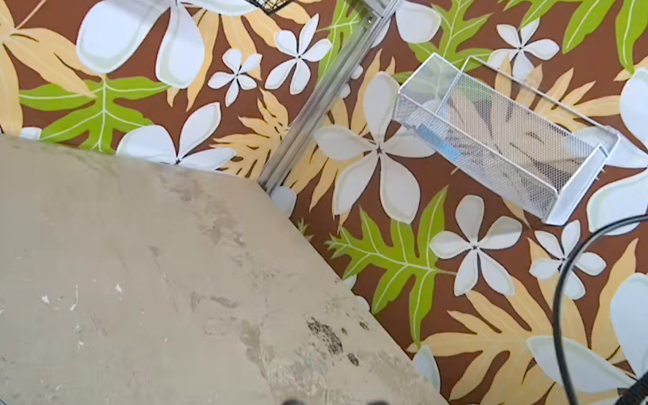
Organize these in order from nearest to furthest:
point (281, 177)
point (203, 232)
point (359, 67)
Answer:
point (203, 232), point (359, 67), point (281, 177)

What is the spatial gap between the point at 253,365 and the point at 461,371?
403mm

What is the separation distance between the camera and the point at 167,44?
2.150 ft

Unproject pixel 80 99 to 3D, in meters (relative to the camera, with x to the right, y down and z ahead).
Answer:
(-0.311, -0.126, 0.626)

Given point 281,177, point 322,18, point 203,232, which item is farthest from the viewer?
point 281,177

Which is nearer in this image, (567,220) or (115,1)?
(115,1)

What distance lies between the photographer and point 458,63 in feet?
2.667

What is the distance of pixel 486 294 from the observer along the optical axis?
0.768 meters

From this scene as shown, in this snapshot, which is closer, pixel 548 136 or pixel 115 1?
pixel 115 1

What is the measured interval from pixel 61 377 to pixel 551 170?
65.3 centimetres

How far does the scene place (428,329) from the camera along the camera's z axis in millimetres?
817

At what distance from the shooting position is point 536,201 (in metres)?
0.609

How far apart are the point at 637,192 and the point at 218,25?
62.1 cm

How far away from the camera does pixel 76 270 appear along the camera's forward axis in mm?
464

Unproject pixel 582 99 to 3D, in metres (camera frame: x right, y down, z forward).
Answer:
(0.380, -0.143, 0.705)

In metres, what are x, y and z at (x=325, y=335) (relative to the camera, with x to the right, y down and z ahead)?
(0.002, 0.157, 0.652)

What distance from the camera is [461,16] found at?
81.7 centimetres

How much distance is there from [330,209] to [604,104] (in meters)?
0.483

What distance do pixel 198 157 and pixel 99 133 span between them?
187 mm

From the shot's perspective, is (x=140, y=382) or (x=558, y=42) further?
(x=558, y=42)

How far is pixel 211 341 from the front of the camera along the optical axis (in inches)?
19.83

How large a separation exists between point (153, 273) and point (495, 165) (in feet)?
1.436

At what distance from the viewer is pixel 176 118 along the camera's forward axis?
2.460 ft
